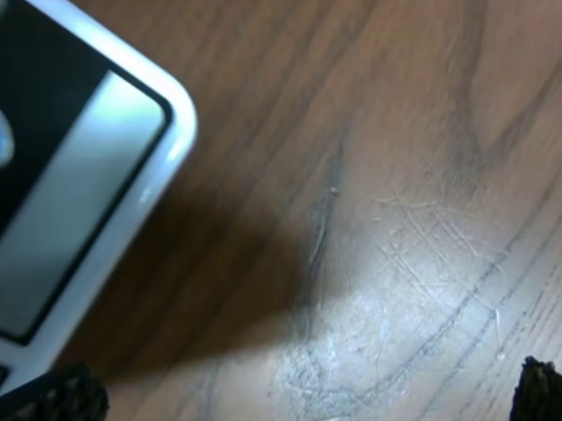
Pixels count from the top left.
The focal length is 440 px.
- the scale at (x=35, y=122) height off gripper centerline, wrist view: Up by 5.2 centimetres
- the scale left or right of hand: Left
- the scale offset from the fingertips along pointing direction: 2.7 centimetres
